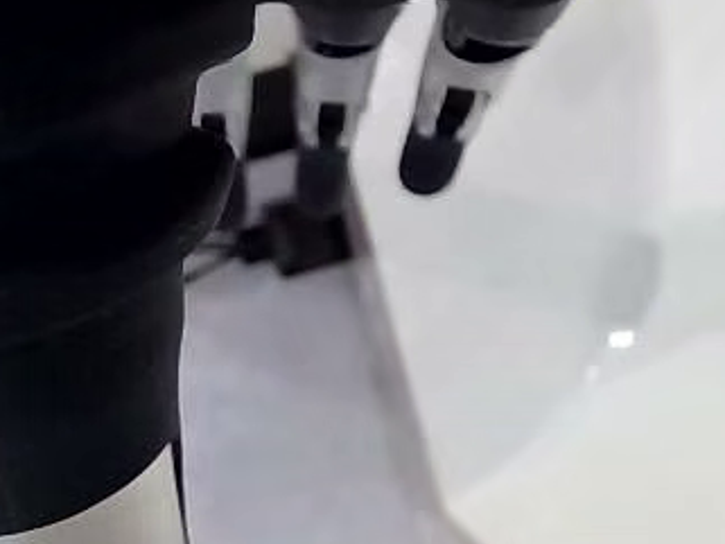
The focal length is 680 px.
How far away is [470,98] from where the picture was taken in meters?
0.175

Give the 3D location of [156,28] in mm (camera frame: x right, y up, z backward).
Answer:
(-15, 18, -50)

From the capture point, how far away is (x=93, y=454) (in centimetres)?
6.3

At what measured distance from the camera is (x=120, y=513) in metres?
0.068

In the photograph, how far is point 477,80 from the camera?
0.542 ft

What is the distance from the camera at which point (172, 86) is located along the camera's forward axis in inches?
2.12

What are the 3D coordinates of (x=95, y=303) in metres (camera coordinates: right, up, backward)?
(-0.022, -0.003, -0.055)

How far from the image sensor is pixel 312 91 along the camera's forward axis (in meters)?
0.157

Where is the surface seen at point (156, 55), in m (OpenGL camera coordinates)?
(-0.016, 0.016, -0.050)

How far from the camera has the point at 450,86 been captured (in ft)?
0.559

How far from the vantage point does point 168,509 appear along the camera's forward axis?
0.246 feet

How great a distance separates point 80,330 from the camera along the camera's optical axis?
0.057m
